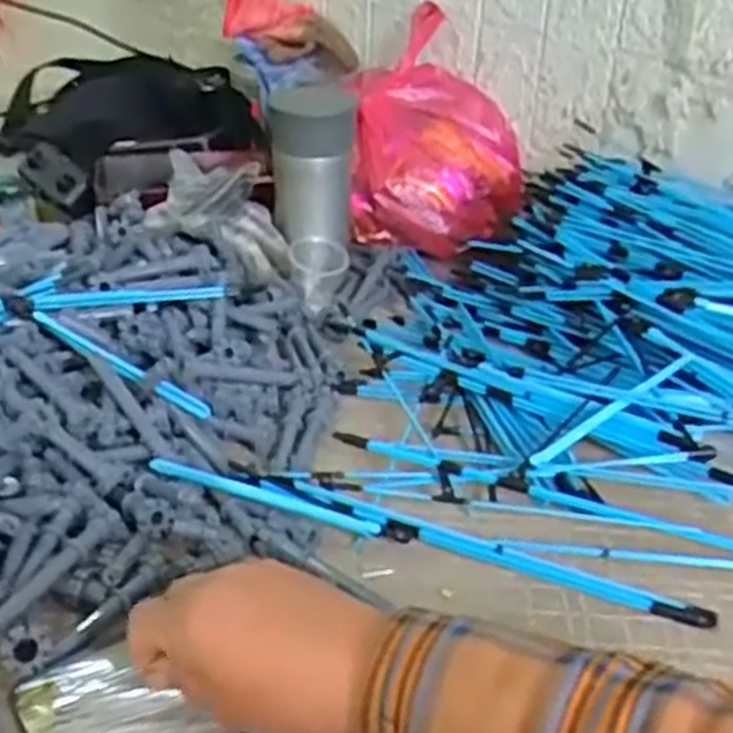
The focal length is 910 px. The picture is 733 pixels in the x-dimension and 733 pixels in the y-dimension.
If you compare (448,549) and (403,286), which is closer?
(448,549)

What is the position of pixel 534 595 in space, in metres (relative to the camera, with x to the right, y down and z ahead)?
(0.094, 0.128, 0.513)

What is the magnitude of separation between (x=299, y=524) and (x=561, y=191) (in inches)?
14.74

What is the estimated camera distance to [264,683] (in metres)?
0.360

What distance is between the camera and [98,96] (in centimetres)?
104.5

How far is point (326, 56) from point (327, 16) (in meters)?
0.048

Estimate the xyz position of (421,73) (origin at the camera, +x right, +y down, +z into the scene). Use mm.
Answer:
(53, -282, 873)

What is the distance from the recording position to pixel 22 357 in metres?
0.591

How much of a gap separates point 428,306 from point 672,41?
11.26 inches

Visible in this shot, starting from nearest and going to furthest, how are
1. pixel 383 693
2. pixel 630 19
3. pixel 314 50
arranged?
pixel 383 693 < pixel 630 19 < pixel 314 50

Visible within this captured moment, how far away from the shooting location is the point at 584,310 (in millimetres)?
693

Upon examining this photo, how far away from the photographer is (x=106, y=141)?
1.005m

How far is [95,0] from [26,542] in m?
1.138

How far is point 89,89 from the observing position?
105.5 centimetres

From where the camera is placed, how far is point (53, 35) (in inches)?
65.23

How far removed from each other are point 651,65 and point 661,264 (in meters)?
0.182

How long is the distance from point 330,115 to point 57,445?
35.4 centimetres

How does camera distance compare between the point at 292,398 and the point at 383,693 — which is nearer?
the point at 383,693

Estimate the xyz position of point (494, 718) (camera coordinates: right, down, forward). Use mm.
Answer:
(45, 125, 326)

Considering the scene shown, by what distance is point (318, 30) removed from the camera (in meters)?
0.990

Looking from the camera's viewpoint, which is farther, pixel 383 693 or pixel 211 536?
pixel 211 536

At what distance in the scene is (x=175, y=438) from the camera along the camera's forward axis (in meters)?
0.587

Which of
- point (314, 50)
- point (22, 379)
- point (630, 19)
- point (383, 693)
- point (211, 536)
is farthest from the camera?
point (314, 50)
